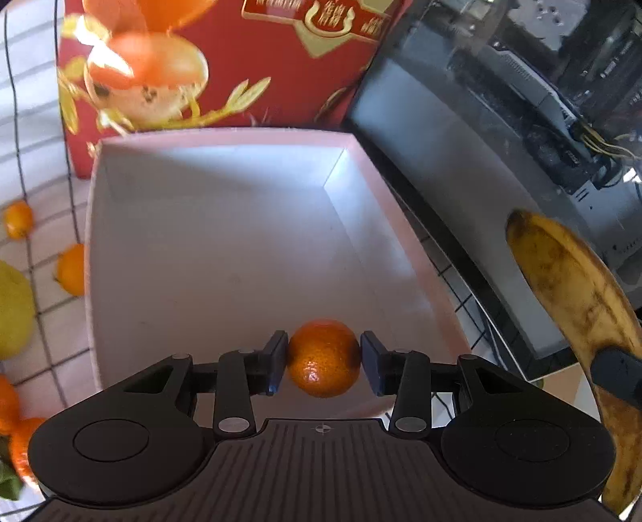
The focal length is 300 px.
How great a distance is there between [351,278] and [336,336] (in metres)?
0.098

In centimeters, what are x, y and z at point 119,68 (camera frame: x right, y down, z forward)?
(-11.8, -11.5, 11.7)

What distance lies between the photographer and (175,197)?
0.196 metres

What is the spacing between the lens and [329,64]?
179mm

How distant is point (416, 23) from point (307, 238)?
10.38 inches

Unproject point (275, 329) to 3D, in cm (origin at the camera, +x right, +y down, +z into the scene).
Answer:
(-3.0, 4.1, 19.1)

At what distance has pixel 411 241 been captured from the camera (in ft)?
0.612

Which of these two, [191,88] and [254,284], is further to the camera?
[254,284]

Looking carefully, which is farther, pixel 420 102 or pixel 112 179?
pixel 420 102

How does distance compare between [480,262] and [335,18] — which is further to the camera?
[480,262]

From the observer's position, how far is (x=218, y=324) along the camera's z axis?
0.583 feet

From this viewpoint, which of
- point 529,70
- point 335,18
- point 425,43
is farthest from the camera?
point 425,43

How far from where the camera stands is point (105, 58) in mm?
108

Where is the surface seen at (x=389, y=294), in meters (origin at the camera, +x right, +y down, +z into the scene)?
(0.048, 0.021, 0.212)

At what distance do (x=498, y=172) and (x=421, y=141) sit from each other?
78 millimetres

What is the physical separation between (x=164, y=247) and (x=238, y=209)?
0.067m

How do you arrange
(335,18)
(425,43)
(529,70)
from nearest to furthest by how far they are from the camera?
(335,18), (529,70), (425,43)

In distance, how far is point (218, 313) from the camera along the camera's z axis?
7.13 inches

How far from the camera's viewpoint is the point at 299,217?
24.5 centimetres

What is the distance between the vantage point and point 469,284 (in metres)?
0.251

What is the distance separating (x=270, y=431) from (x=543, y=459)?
6.1cm

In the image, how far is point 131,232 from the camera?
0.580 feet

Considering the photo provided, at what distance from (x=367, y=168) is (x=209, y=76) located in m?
0.131
